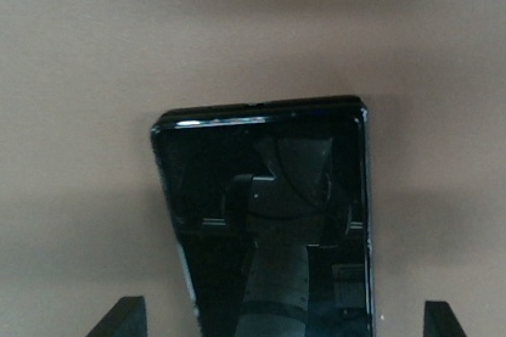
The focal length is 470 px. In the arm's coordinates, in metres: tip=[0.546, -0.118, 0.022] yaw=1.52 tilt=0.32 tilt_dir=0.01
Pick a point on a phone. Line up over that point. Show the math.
Phone: pixel (275, 247)
Where the gripper would land: (290, 283)
Offset right in the image ≈ -0.005 m
Offset up in the image ≈ 0.017 m
Image right, in the arm's axes = (cos(yaw), sin(yaw)) = (cos(1.52), sin(1.52)) = (0.051, 0.999)
Image up, in the arm's axes = (-sin(yaw), cos(yaw)) = (-0.999, 0.051)
Move = offset right × image right + offset up × image up = -0.005 × (0.051, 0.999) + 0.017 × (-0.999, 0.051) = (-0.017, -0.004) m
Goal = tip + move = (0.546, -0.118) + (-0.017, -0.004) = (0.529, -0.122) m
Distance to move = √((-0.017)² + (-0.004)²) = 0.017 m
Lined up to begin with (within 0.02 m)? 0.017 < 0.02, so yes
